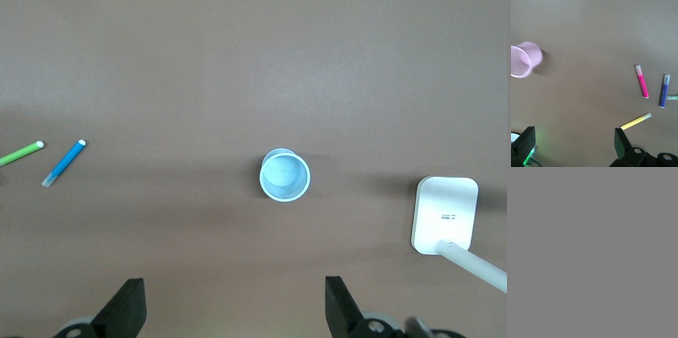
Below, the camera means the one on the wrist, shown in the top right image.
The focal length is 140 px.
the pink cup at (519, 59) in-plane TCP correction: left by 20.6 centimeters and up by 12.1 centimeters
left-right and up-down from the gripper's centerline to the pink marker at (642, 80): right by 21.0 centimeters and up by 5.0 centimeters
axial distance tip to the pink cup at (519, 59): 30.3 centimeters
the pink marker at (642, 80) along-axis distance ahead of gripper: 30.0 centimeters
